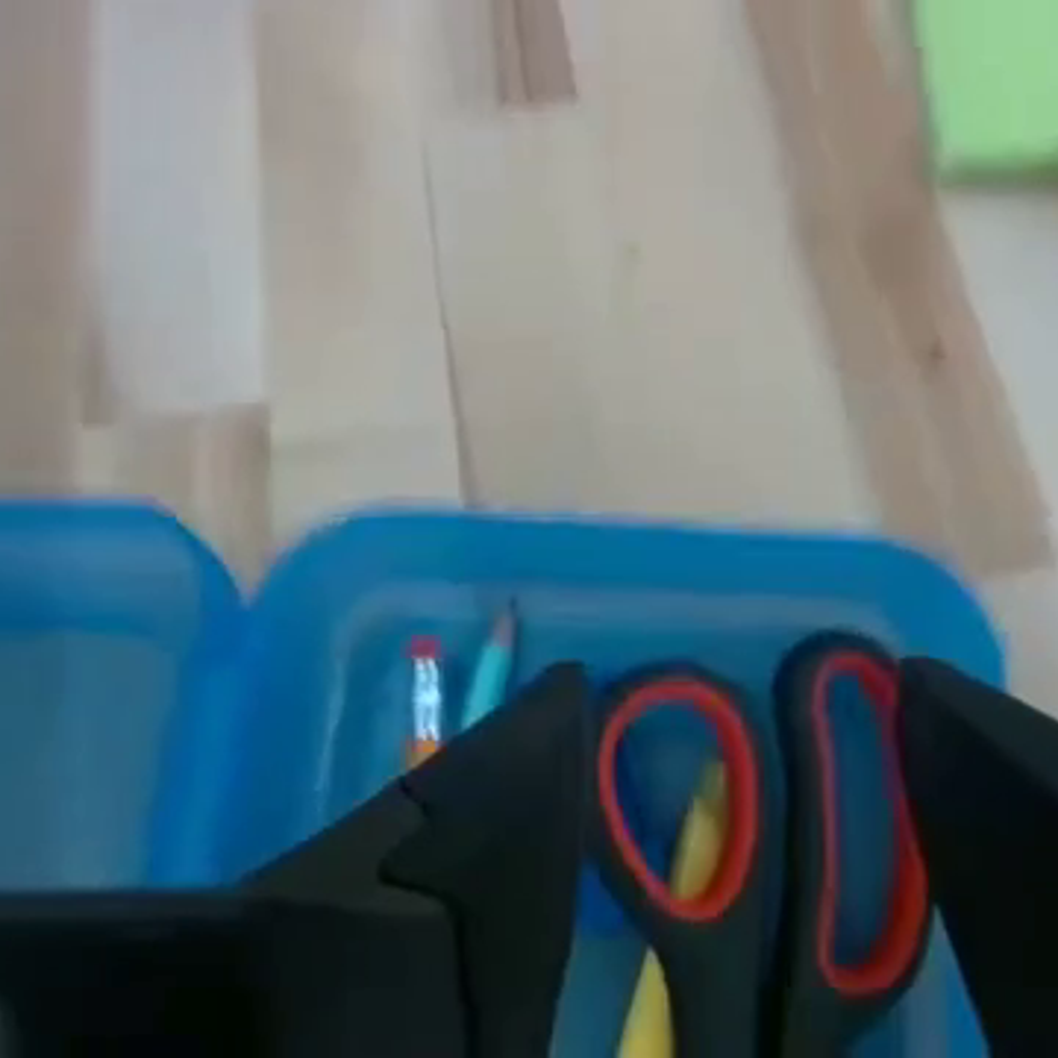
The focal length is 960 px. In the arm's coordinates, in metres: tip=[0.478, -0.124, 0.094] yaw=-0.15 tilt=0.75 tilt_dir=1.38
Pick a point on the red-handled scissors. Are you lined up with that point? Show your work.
Red-handled scissors: at (800, 1012)
Where the gripper would land if lowered vertically: (695, 804)
Gap right in the picture ≈ 0.019 m
Gap up in the picture ≈ -0.038 m
Picture right, in the arm's axes = (cos(yaw), sin(yaw)) = (cos(-0.15), sin(-0.15)) = (0.989, -0.149)
Picture up, in the arm's axes = (-sin(yaw), cos(yaw)) = (0.149, 0.989)
Move = gap right × picture right + gap up × picture up = 0.019 × (0.989, -0.149) + (-0.038) × (0.149, 0.989) = (0.013, -0.040) m
New position = tip + move = (0.478, -0.124) + (0.013, -0.040) = (0.491, -0.164) m
Distance to move = √(0.013² + (-0.040)²) = 0.042 m
Lined up (within 0.02 m)? 0.042 ≥ 0.02, so no
